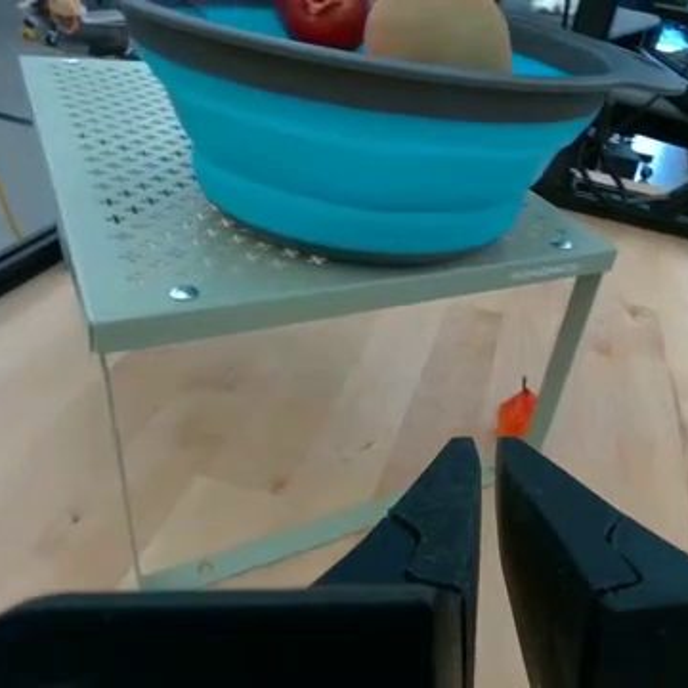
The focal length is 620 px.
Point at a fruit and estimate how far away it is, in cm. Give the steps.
Location: (440, 31)
Edge pixels: (365, 36), (509, 36)
Span in the image = 509 − 365 = 144 px
Actual span ≈ 5.2 cm
Depth = focal length × actual span ÷ span in the image = 620 × 5.2 ÷ 144 = 22.4 cm
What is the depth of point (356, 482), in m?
0.35
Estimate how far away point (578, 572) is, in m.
0.06
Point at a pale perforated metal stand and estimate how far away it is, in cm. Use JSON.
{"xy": [184, 279], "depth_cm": 21.4}
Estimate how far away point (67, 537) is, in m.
0.29
